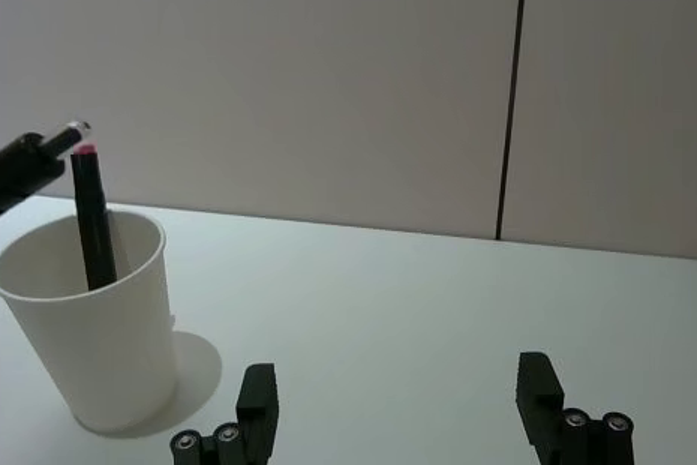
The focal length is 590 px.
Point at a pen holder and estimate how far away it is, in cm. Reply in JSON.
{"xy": [101, 341], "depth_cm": 30.9}
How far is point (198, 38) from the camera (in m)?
0.494
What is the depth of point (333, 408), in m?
0.374
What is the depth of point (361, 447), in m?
0.351
